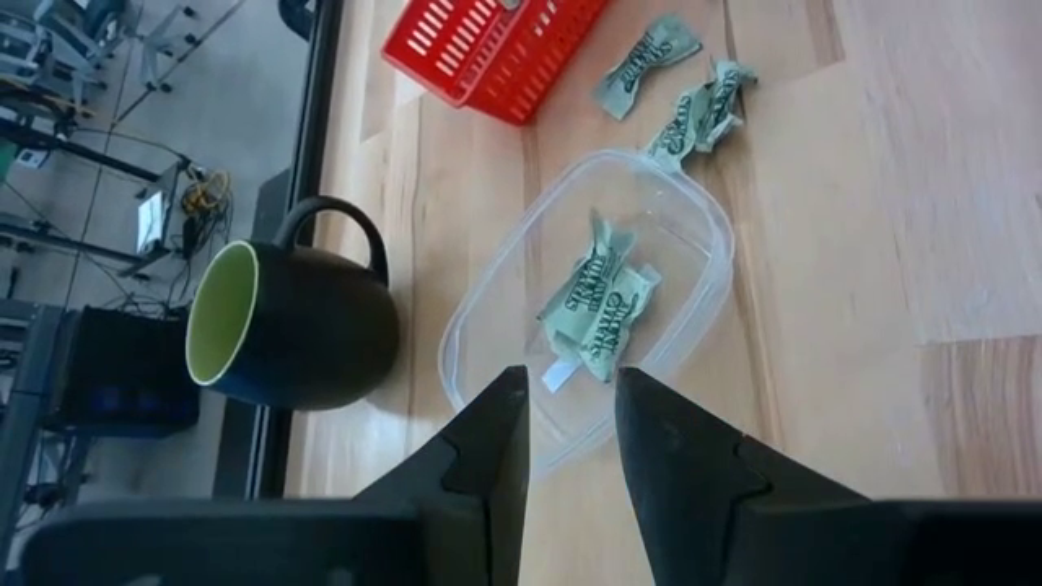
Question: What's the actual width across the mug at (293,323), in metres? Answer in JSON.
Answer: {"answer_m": 0.120}

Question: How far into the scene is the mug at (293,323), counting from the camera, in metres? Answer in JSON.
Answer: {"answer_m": 0.287}

